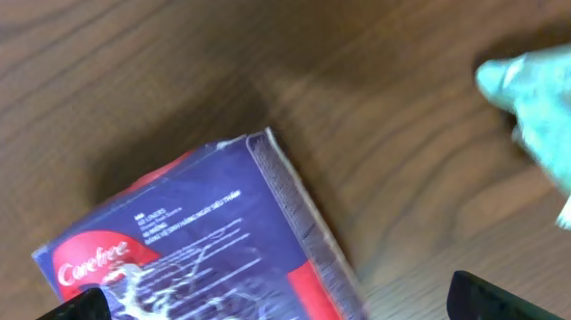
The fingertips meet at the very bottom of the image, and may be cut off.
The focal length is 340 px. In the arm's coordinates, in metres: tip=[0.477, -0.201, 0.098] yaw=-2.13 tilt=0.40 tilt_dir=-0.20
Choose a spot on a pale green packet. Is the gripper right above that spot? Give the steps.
Pale green packet: pixel (545, 84)
Spot straight below the gripper: (286, 258)
Offset right in the image ≈ 0.115 m
Offset up in the image ≈ 0.079 m
Image right, in the arm's axes = (cos(yaw), sin(yaw)) = (cos(-2.13), sin(-2.13)) = (-0.531, -0.848)
Image up, in the arm's axes = (-sin(yaw), cos(yaw)) = (0.848, -0.531)
Move = offset right × image right + offset up × image up = 0.115 × (-0.531, -0.848) + 0.079 × (0.848, -0.531) = (0.006, -0.139) m
Goal = tip + move = (0.477, -0.201) + (0.006, -0.139) = (0.483, -0.340) m
Length of the move = √(0.006² + (-0.139)²) = 0.139 m
Lined up (within 0.02 m)? 0.139 ≥ 0.02, so no
